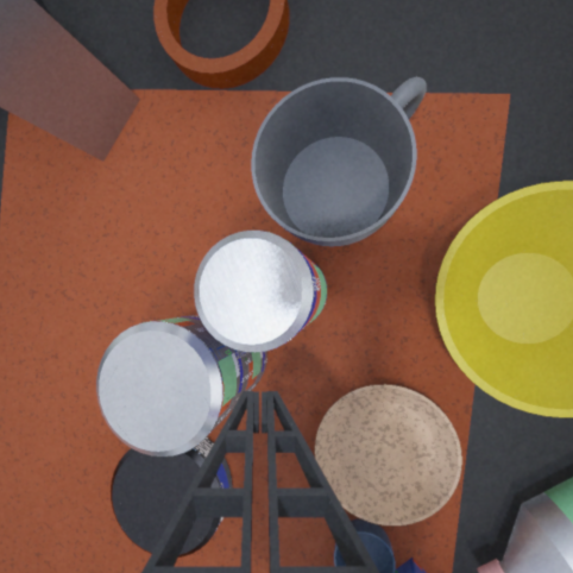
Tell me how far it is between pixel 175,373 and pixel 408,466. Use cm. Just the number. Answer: 18.8
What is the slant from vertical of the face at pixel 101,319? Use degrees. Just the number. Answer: 90
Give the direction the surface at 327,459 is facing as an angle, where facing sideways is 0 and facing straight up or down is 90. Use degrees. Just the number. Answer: 46
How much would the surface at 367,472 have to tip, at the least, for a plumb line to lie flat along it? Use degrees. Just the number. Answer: 90
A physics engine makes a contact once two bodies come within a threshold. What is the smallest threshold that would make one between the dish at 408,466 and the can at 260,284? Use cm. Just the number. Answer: 5.4
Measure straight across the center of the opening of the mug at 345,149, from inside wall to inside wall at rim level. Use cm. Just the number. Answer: 8.6
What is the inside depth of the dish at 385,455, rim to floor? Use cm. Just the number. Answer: 1.2
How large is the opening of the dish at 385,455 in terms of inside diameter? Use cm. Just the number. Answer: 9.1
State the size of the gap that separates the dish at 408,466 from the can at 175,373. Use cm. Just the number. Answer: 5.2
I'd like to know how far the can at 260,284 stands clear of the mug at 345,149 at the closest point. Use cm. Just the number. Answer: 0.8
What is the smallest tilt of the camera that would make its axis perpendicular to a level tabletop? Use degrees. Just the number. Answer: 8
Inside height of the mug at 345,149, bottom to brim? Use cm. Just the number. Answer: 6.9
